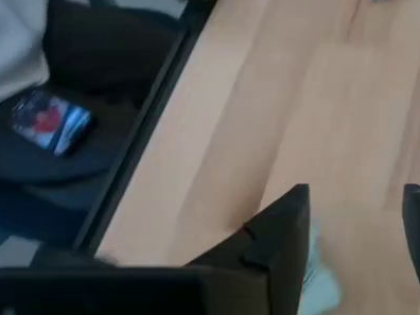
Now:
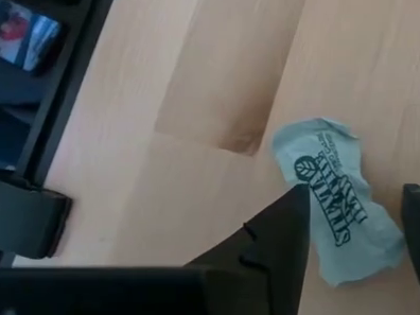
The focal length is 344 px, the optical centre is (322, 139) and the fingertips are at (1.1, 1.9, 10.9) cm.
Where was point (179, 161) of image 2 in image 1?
[196, 239]
